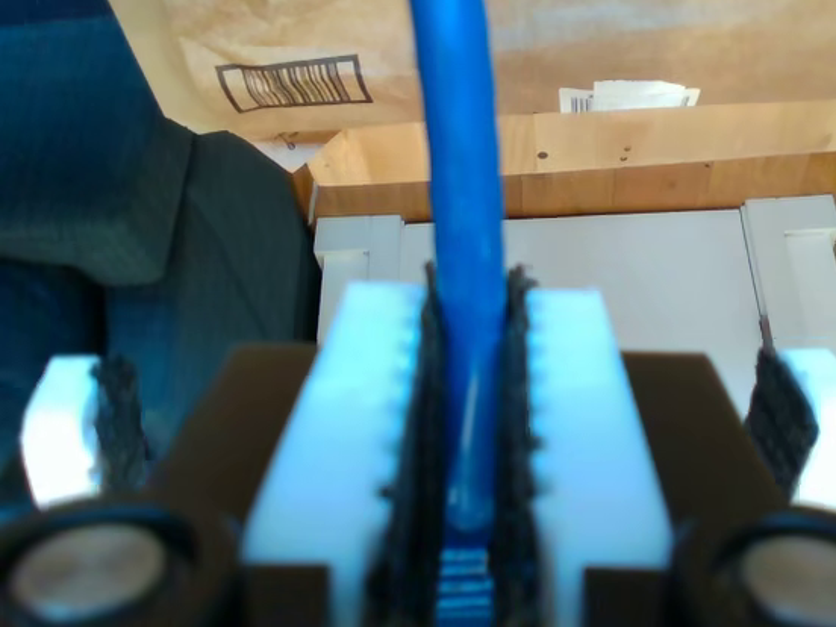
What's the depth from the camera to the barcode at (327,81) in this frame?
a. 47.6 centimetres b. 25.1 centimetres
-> a.
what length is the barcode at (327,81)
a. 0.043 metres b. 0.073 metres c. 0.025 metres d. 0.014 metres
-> b.
